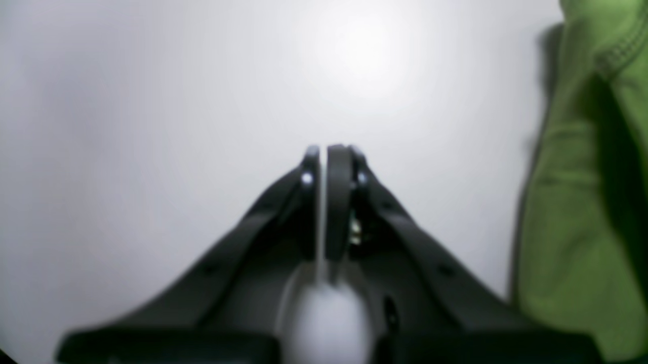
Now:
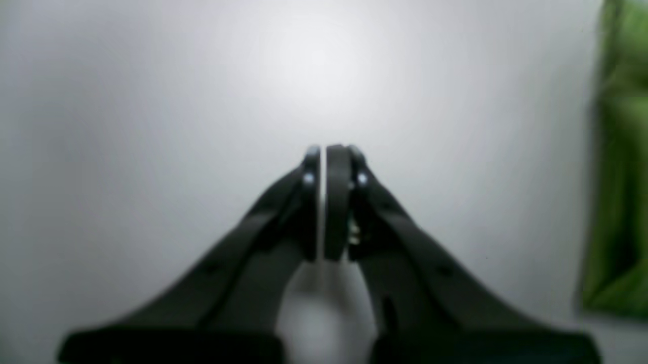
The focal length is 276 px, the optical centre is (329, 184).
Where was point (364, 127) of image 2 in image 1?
[354, 52]
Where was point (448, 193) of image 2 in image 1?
[466, 141]
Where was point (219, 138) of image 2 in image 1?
[183, 66]
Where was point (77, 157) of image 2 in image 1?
[46, 85]
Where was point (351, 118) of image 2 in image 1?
[339, 40]
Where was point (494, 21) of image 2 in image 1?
out of view
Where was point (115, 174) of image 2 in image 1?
[77, 104]
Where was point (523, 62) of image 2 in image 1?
out of view
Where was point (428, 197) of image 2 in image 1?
[435, 146]
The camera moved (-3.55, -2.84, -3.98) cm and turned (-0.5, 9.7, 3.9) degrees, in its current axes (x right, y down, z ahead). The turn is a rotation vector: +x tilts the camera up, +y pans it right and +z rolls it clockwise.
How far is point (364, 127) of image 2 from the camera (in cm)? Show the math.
Same point in image 1: (354, 52)
Lens distortion: small
With the camera's turn undone = (354, 52) rotated by (0.5, -9.7, -3.9) degrees = (298, 49)
Shift in y = 49 − 127 = -78 px
Pixels from centre = 49 − 184 = -135 px
Depth = (focal length × move down − pixels from centre × move ahead) ÷ shift = (276 × (-2.84) − (-135) × (-3.98)) ÷ (-78) = (-783.84 − 537.3) ÷ (-78) = -1321.14 ÷ (-78) = 16.9 cm
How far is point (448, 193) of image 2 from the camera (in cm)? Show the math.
Same point in image 1: (466, 141)
Lens distortion: small
With the camera's turn undone = (466, 141) rotated by (0.5, -9.7, -3.9) degrees = (409, 134)
Shift in y = 134 − 193 = -59 px
Pixels from centre = 134 − 184 = -50 px
Depth = (focal length × move down − pixels from centre × move ahead) ÷ shift = (276 × (-2.84) − (-50) × (-3.98)) ÷ (-59) = (-783.84 − 199) ÷ (-59) = -982.84 ÷ (-59) = 16.7 cm
